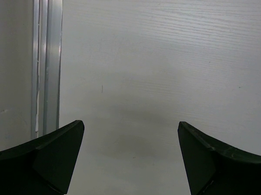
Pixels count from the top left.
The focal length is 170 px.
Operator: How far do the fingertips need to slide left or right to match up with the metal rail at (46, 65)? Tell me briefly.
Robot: 15.8 centimeters to the left, roughly.
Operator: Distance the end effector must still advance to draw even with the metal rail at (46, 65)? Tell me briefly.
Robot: I'd say 16.7 centimeters.
